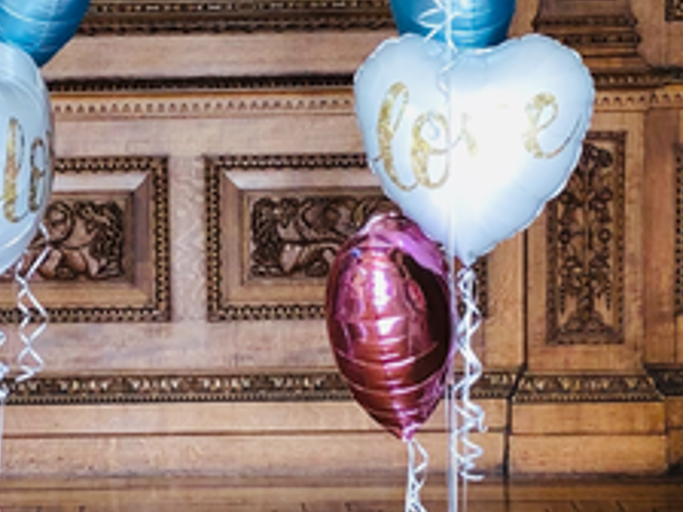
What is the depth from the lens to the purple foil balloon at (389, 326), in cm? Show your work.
Opposite edges: (390, 211), (390, 434)
Actual size across the line of sight ~ 32.8 cm
Size in pixels = 434 - 211 = 223 px
Focal length ~ 2220 px
Distance = focal length * actual size / size in pixels = 2220 * 32.8 / 223 = 326.5 cm
